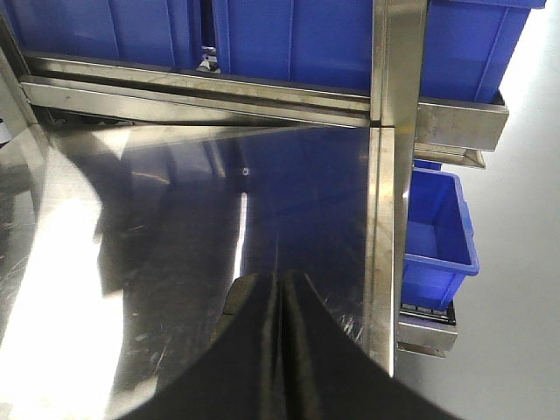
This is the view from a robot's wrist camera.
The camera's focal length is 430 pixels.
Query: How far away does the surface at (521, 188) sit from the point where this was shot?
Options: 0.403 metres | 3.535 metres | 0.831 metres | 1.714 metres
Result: 1.714 metres
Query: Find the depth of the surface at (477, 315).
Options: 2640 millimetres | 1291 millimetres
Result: 1291 millimetres
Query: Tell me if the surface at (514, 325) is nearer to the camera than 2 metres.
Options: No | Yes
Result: Yes
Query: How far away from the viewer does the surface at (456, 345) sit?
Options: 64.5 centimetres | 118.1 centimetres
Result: 118.1 centimetres
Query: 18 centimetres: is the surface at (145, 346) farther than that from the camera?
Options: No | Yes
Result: Yes
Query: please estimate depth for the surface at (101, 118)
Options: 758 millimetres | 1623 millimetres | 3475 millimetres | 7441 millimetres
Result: 758 millimetres
